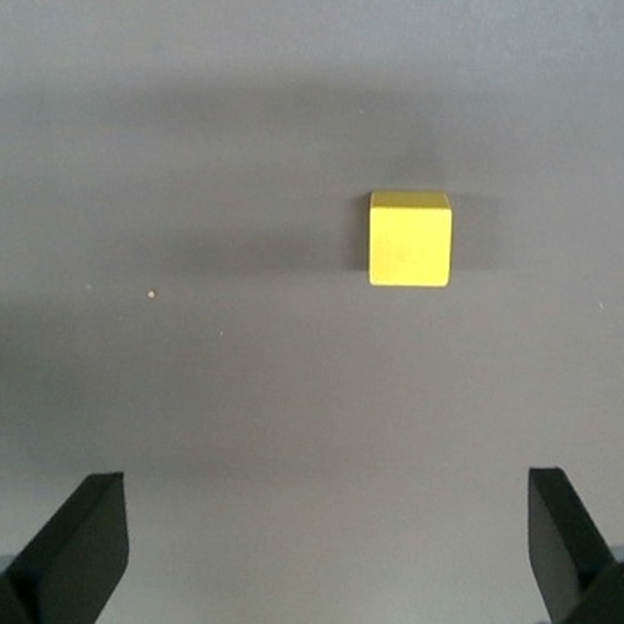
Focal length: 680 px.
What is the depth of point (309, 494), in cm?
52.5
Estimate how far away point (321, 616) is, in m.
0.558
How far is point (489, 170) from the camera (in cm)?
45.1
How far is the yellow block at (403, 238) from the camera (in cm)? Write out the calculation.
True size: about 4.8 cm
Opposite edges: (371, 237), (450, 240)
Size in pixels = sqrt((450 - 371)^2 + (240 - 237)^2) = 79 px
Distance = focal length * true size / size in pixels = 680 * 4.8 / 79 = 41.3 cm
